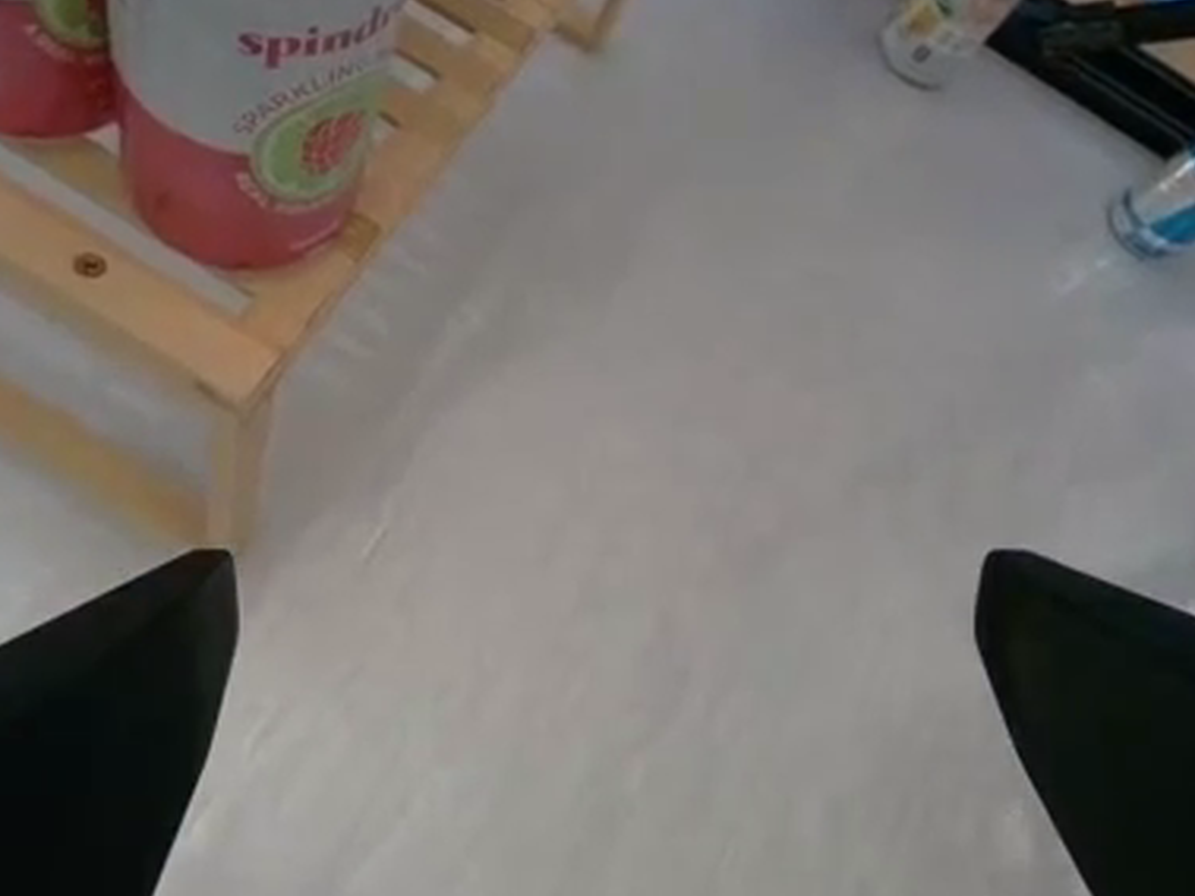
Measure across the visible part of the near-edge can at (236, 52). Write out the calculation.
True span ~ 6.1 cm
Edges: (115, 52), (392, 52)
Apparent span = 392 - 115 = 277 px
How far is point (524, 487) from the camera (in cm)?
47.0
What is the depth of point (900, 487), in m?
0.530
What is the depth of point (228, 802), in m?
0.382
